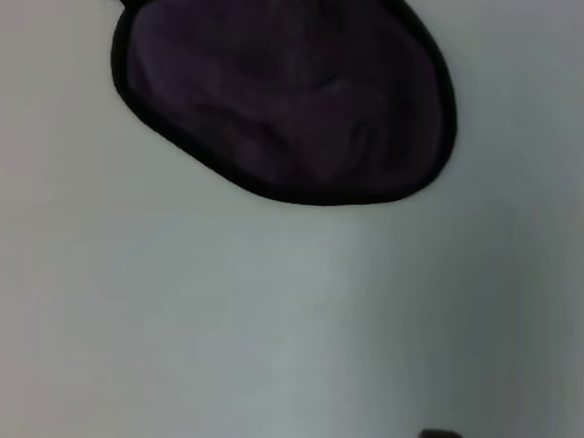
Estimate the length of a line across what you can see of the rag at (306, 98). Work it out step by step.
True size ≈ 16.1 cm
Endpoints: (123, 98), (453, 98)
Apparent size = 453 − 123 = 330 px
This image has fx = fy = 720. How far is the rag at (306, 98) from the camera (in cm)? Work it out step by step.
Depth = focal length × true size / apparent size = 720 × 16.1 / 330 = 35.1 cm
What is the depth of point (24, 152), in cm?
36.0
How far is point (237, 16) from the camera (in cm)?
34.3
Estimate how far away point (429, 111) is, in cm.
34.6
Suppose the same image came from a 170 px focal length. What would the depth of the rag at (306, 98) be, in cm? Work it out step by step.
Depth = focal length × true size / apparent size = 170 × 16.1 / 330 = 8.3 cm
